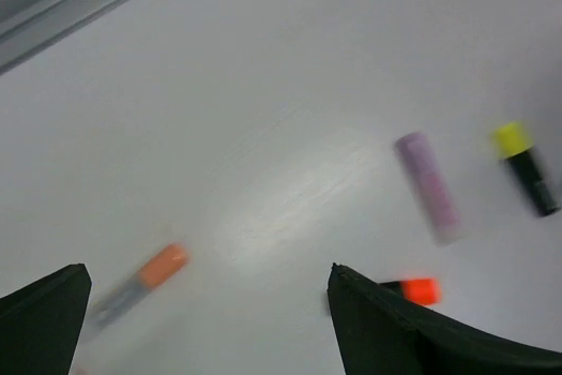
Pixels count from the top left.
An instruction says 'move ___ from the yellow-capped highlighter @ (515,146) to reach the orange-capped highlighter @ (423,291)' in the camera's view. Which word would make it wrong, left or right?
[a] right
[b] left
a
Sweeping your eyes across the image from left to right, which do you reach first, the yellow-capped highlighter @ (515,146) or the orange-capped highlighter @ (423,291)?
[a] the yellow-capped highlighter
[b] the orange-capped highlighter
b
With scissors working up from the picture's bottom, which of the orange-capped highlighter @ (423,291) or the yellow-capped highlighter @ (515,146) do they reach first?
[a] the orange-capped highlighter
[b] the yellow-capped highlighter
a
